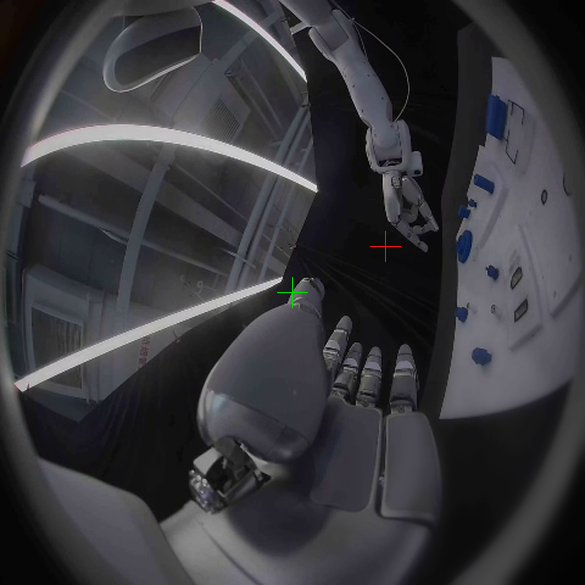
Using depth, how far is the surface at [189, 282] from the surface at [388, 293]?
2.5 m
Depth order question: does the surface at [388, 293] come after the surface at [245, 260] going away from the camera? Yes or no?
No
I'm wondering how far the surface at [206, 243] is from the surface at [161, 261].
0.7 m
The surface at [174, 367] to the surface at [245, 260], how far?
2.0 m
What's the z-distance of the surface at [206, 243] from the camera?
2.1 m
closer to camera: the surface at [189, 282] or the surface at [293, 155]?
The surface at [189, 282]
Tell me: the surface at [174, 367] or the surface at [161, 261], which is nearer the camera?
The surface at [174, 367]
